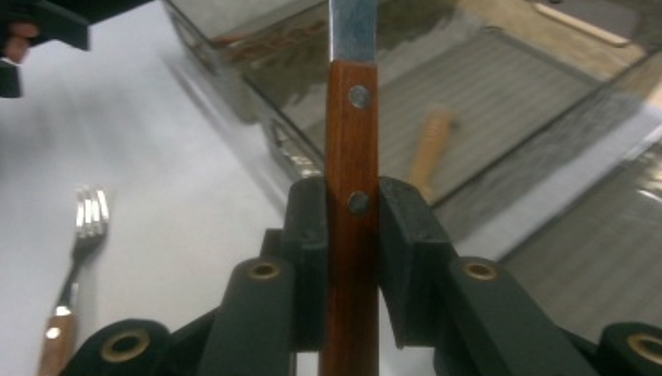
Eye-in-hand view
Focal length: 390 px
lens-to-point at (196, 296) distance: 24 cm
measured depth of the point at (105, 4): 54 cm
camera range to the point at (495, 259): 23 cm
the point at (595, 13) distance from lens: 30 cm
